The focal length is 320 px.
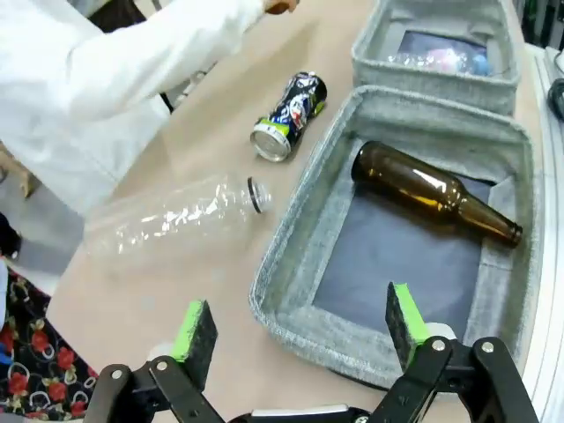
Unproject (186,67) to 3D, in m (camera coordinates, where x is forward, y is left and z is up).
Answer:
(0.374, 0.125, 0.195)

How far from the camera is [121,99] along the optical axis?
1.163 ft

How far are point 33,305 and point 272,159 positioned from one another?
60.5 centimetres

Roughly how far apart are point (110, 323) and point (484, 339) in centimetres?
40.7

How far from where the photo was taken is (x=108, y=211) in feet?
1.210

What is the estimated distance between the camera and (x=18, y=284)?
51.6 centimetres

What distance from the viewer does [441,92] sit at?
1.084 ft

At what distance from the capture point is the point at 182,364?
0.097 m

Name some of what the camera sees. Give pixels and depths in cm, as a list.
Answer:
- crushed dark blue can [290,115]: 39.9 cm
- brown bottle [432,189]: 30.1 cm

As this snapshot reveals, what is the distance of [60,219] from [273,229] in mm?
2119

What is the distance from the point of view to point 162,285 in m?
0.368

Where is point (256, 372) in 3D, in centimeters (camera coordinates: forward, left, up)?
(29.5, 2.6, -15.7)

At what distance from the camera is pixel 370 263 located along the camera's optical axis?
31.7 centimetres

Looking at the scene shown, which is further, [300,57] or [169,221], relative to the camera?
[300,57]

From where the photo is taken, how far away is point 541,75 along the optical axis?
576mm

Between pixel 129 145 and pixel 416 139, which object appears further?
pixel 129 145

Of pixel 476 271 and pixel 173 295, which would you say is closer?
pixel 476 271

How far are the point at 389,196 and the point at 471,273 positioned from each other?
0.122 metres
